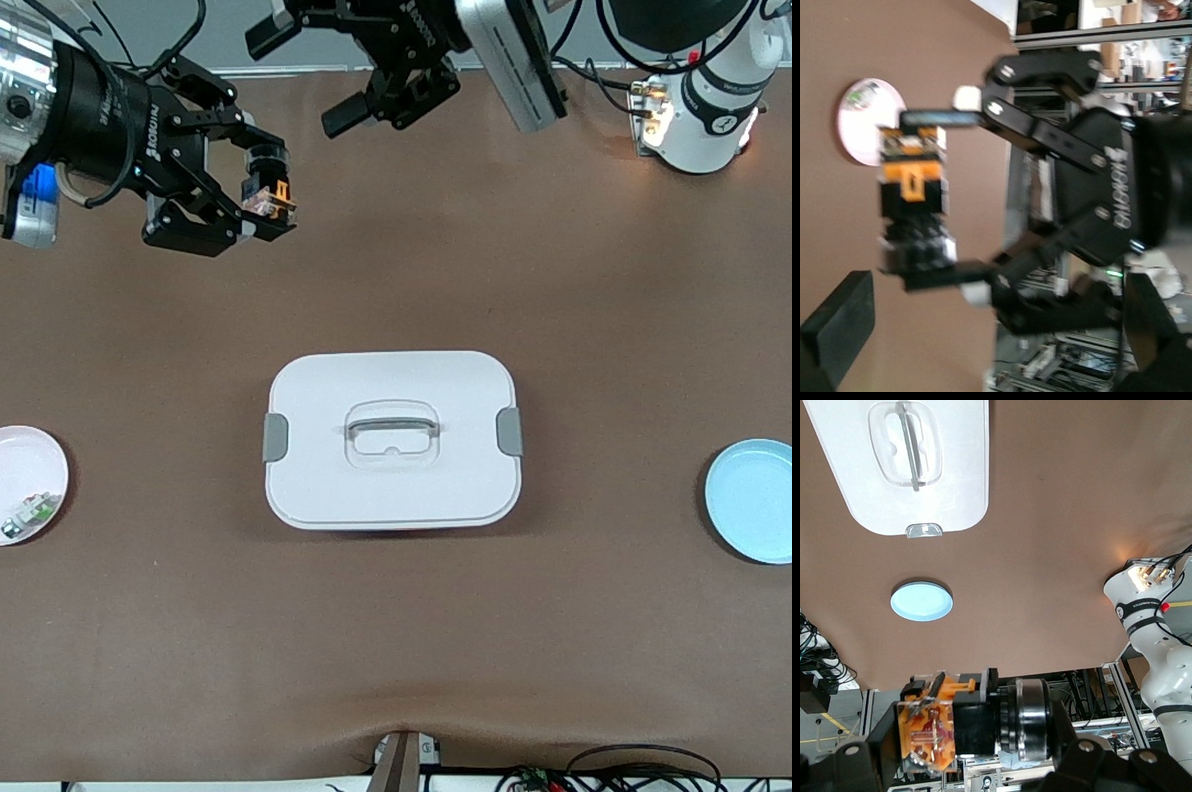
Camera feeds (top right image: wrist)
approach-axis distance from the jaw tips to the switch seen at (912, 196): 2.0 cm.
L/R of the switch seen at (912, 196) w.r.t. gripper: Left.
